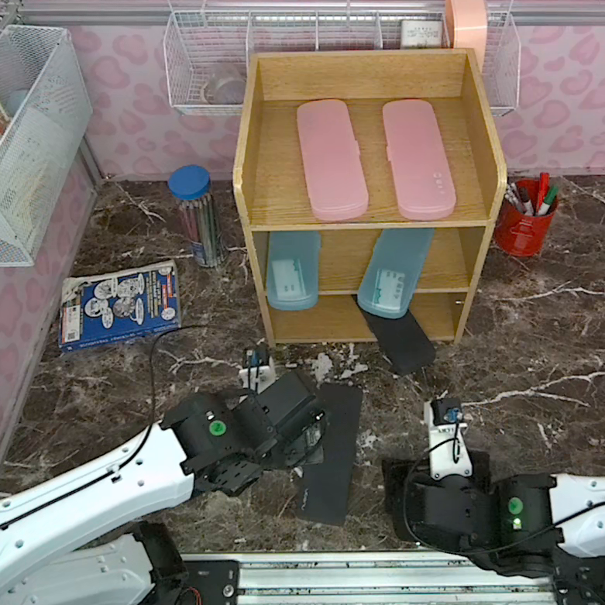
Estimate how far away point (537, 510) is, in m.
0.551
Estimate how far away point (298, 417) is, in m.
0.603
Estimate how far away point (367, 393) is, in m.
0.926
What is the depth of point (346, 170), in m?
0.768
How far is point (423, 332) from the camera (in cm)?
95.5
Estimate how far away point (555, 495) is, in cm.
54.7
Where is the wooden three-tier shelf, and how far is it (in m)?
(370, 186), 0.777 m
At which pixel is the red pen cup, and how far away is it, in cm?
(524, 216), 103.3 cm
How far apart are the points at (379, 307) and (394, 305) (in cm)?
2.2
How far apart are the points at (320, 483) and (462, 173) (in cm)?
48.4
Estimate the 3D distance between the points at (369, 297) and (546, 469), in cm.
36.7
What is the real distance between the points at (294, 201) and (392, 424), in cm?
38.8
